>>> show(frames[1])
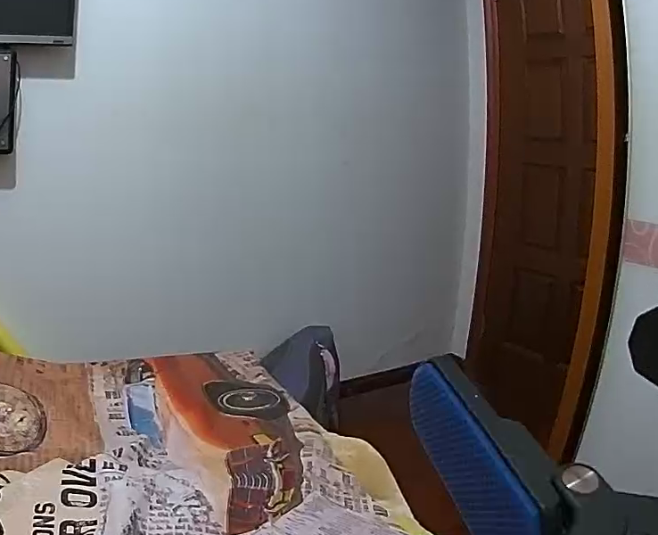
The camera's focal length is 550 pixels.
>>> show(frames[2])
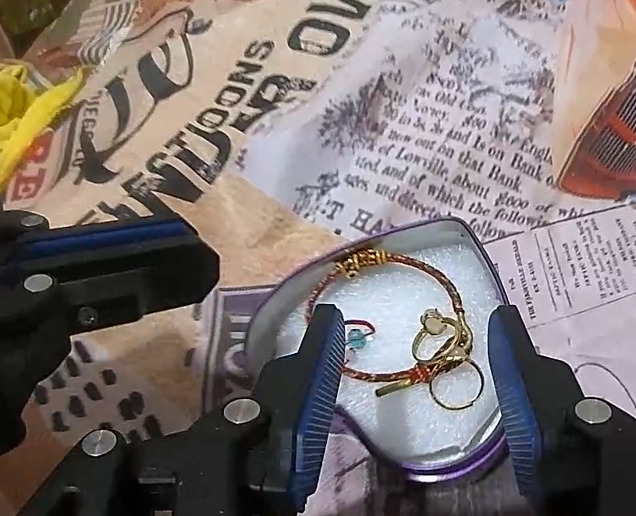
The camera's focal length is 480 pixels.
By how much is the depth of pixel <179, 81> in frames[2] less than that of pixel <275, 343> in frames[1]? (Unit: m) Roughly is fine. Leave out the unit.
1.7
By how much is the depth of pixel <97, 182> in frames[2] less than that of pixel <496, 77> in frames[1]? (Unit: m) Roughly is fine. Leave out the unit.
2.0
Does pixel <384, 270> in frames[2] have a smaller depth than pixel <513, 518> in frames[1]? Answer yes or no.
no
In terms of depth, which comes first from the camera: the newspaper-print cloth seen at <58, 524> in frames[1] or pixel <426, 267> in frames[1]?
newspaper-print cloth seen at <58, 524> in frames[1]
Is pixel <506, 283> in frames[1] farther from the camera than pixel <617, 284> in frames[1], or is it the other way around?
pixel <506, 283> in frames[1]
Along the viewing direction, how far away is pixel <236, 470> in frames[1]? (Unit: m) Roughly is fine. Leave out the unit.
0.7
